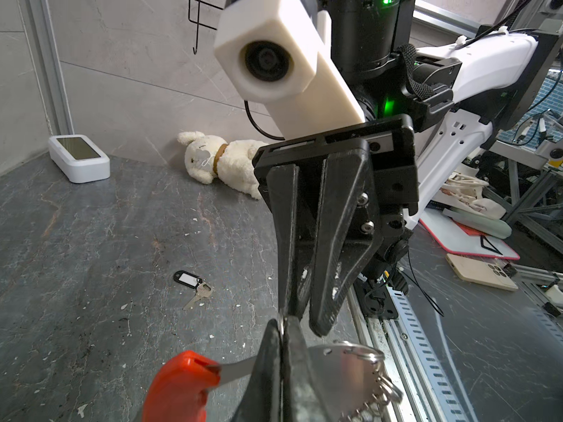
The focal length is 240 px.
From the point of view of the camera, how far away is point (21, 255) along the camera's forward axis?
14.31 inches

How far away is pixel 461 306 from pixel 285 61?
2.040 feet

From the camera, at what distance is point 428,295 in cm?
51.6

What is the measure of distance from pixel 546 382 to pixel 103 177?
3.104 ft

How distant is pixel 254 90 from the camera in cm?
11.0

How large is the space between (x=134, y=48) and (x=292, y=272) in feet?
2.223

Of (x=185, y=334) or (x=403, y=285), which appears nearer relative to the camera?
(x=185, y=334)

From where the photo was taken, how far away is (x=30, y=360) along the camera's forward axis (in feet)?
0.910

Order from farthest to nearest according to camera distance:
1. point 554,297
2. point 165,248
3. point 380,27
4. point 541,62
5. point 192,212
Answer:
1. point 554,297
2. point 192,212
3. point 165,248
4. point 541,62
5. point 380,27

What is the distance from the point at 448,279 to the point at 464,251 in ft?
0.555

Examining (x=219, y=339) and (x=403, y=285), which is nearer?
(x=219, y=339)

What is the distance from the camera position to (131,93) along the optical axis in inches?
23.48

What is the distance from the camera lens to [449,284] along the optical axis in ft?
1.848

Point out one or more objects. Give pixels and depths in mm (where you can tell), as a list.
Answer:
- red segment [180,387]
- keys [203,289]: 396 mm

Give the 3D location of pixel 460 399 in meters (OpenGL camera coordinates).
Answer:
(0.269, -0.264, -0.364)

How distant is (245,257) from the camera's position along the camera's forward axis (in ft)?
1.548

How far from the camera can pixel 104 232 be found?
1.423 feet

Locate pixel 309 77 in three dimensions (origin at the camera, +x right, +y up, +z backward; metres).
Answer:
(0.012, 0.055, -0.102)
